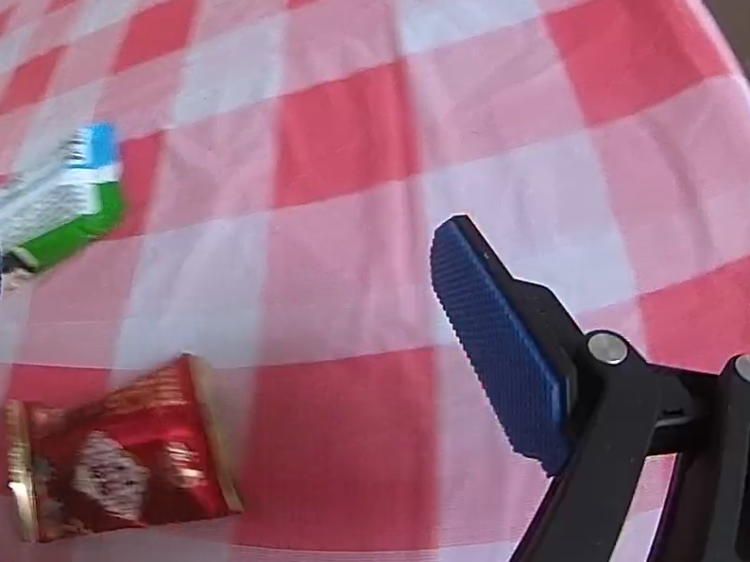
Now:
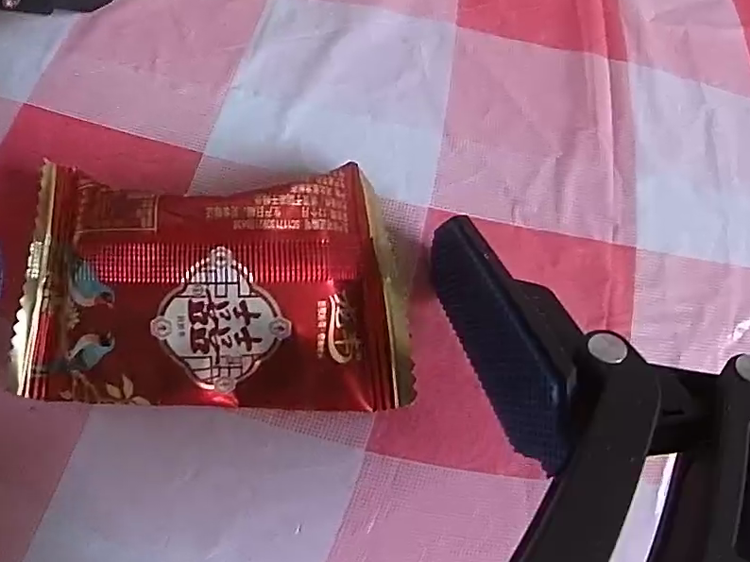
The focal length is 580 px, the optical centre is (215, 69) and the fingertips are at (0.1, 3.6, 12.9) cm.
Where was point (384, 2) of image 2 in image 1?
[216, 213]
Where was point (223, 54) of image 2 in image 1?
[116, 295]
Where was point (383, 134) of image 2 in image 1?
[221, 321]
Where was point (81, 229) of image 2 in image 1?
[36, 437]
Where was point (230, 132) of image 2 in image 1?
[125, 350]
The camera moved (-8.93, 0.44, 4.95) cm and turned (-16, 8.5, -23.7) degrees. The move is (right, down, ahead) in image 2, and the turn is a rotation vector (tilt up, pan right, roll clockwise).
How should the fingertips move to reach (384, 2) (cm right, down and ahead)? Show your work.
In image 1: (216, 213)
Lens distortion: small
Corrected for the turn = (216, 213) rotated by (16, -8.5, 23.7) degrees = (108, 24)
Parallax in x = 108 − 384 = -276 px
Pixels from centre = 108 − 215 = -107 px
Depth = (focal length × move right − pixels from centre × move ahead) / parallax = (580 × (-8.93) − (-107) × 4.95) / (-276) = (-5179.4 − (-529.65)) / (-276) = -4649.75 / (-276) = 16.8 cm
Right of the camera ≈ 5.1 cm
Down from the camera ≈ -2.0 cm
Offset = (right, down, depth) − fingertips = (5.1, -2.0, 16.8) − (0.1, 3.6, 12.9) = (5.0, -5.6, 3.9) cm
Would the fingertips close on that exact spot? no
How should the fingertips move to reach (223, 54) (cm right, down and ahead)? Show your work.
In image 1: (116, 295)
Lens distortion: noticeable, but triangulation still works here
Corrected for the turn = (116, 295) rotated by (16, -8.5, 23.7) degrees = (-16, 58)
Parallax in x = -16 − 223 = -239 px
Pixels from centre = -16 − 215 = -231 px
Depth = (focal length × move right − pixels from centre × move ahead) / parallax = (580 × (-8.93) − (-231) × 4.95) / (-239) = (-5179.4 − (-1143.45)) / (-239) = -4035.95 / (-239) = 16.9 cm
Right of the camera = (x − centre x) × depth / focal length = (223 − 215) × 16.9 / 580 = 0.2 cm
Down from the camera = (y − centre y) × depth / focal length = (54 − 69) × 16.9 / 580 = -0.4 cm
Offset = (right, down, depth) − fingertips = (0.2, -0.4, 16.9) − (0.1, 3.6, 12.9) = (0.1, -4.0, 4.0) cm
Would the fingertips close on that exact spot? no
